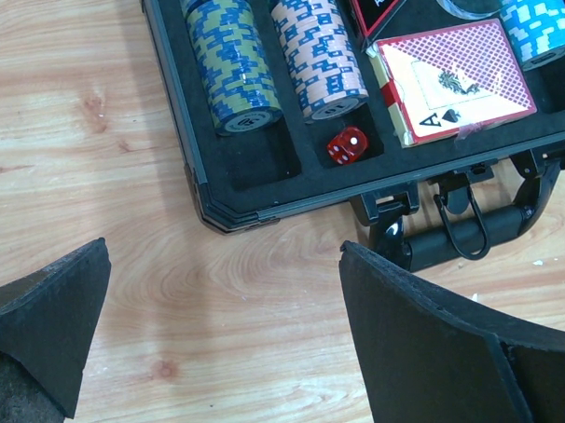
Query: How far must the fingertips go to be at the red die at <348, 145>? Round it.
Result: roughly 12 cm
